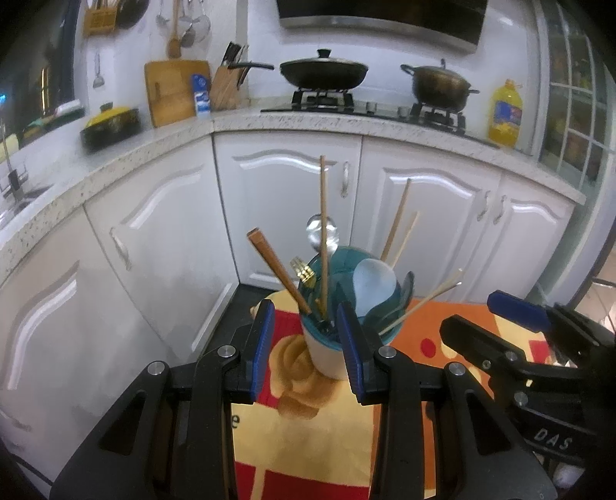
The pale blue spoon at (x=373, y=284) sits 268 millimetres from the camera.
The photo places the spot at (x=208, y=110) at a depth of 837 millimetres.
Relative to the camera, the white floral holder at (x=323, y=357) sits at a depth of 247 millimetres.
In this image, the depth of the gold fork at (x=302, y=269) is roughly 261 millimetres.
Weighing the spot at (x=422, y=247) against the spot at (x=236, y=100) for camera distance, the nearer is the spot at (x=422, y=247).
